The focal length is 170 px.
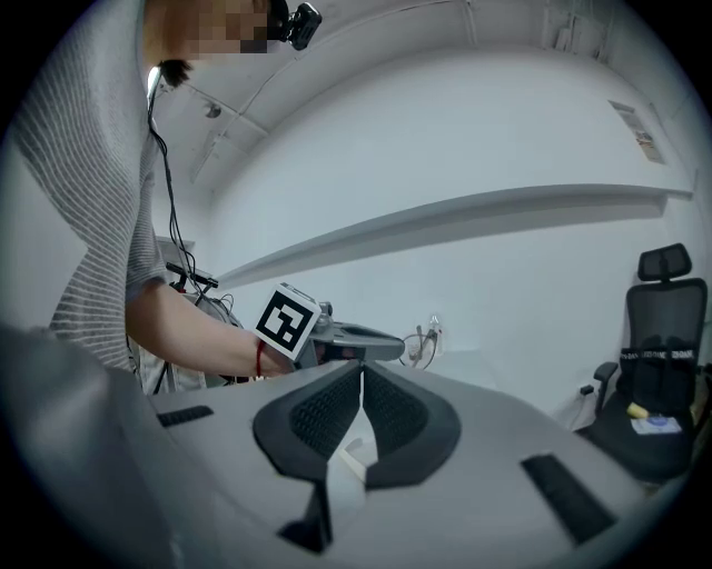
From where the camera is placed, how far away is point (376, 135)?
0.805 m

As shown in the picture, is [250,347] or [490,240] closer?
[250,347]

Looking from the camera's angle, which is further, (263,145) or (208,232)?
(208,232)

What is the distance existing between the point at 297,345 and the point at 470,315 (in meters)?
0.831

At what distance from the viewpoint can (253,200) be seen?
138.5 centimetres

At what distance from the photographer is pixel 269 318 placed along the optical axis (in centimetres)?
17.2

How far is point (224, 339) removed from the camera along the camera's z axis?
16.8 centimetres

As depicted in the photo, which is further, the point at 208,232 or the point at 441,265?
the point at 208,232

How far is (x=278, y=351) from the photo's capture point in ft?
0.629

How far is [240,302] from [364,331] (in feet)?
6.804

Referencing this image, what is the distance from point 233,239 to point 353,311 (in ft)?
5.215

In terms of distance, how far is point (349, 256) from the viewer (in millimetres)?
1046

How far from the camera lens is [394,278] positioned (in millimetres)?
910

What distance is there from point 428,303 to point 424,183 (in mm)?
592

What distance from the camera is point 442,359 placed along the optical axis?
0.701 metres

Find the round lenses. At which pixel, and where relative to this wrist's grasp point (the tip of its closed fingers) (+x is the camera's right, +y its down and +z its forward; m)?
(421, 347), offset (0.303, 0.270, 0.647)

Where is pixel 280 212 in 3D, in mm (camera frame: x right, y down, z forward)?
(-603, -520, 1156)

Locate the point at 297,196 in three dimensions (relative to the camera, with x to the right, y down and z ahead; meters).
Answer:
(-0.444, -0.604, 1.076)
